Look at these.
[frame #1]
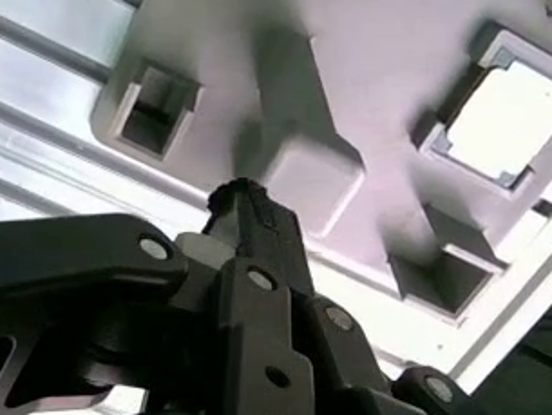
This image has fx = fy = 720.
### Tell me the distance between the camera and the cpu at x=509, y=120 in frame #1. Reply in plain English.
Measured from the camera, the cpu at x=509, y=120 in frame #1 is 34 centimetres away.

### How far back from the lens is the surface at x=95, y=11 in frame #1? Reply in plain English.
Seen from the camera, the surface at x=95, y=11 in frame #1 lies at a depth of 33 centimetres.

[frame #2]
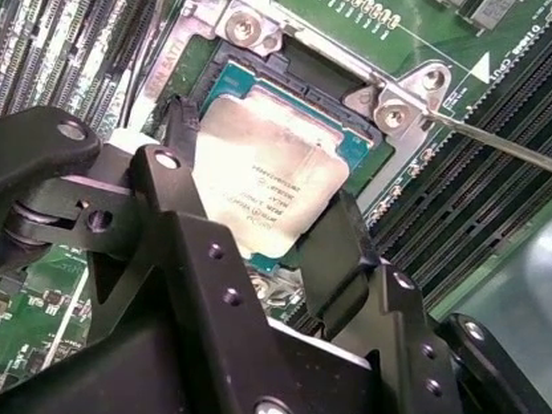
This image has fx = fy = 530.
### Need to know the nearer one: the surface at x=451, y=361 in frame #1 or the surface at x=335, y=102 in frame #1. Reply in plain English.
Comparing how far the surface at x=451, y=361 in frame #1 and the surface at x=335, y=102 in frame #1 are from the camera, the nearer is the surface at x=335, y=102 in frame #1.

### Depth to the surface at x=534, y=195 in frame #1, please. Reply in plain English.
The surface at x=534, y=195 in frame #1 lies at roughly 38 centimetres from the camera.

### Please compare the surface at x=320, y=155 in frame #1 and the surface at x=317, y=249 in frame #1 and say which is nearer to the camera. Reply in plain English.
From the camera's viewpoint, the closer of the surface at x=320, y=155 in frame #1 and the surface at x=317, y=249 in frame #1 is the surface at x=320, y=155 in frame #1.

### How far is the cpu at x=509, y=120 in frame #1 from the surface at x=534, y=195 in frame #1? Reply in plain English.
distance from the cpu at x=509, y=120 in frame #1 to the surface at x=534, y=195 in frame #1 is roughly 6 centimetres

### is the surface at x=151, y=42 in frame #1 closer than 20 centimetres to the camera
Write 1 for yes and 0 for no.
0

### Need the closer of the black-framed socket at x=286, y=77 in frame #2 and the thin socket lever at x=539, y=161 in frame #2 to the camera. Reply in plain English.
Comparing the black-framed socket at x=286, y=77 in frame #2 and the thin socket lever at x=539, y=161 in frame #2, the smaller distance from the camera belongs to the thin socket lever.

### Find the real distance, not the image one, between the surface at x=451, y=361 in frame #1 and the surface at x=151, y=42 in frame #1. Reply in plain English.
The surface at x=451, y=361 in frame #1 and the surface at x=151, y=42 in frame #1 are 25 centimetres apart.

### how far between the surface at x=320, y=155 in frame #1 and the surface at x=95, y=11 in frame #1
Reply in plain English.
The direct distance between the surface at x=320, y=155 in frame #1 and the surface at x=95, y=11 in frame #1 works out to 17 centimetres.

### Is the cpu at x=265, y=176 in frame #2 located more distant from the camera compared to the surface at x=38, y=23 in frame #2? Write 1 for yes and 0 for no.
1

